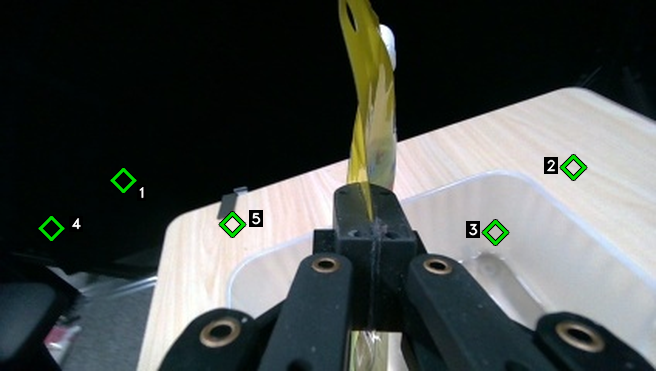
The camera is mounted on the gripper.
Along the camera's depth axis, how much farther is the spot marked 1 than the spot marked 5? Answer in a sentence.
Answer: The range offset of the spot marked 1 beyond the spot marked 5 is 499 mm.
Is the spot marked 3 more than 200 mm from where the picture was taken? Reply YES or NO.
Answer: YES
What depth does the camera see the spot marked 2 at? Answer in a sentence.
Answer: The spot marked 2 is at a depth of 364 mm.
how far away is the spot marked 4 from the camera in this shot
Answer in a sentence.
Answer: The spot marked 4 sits 968 mm from the camera.
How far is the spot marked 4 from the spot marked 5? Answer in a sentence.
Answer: The 3D distance between the spot marked 4 and the spot marked 5 comes to 873 mm.
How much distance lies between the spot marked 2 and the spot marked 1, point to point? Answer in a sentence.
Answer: A string stretched from the spot marked 2 to the spot marked 1 would measure 1004 mm.
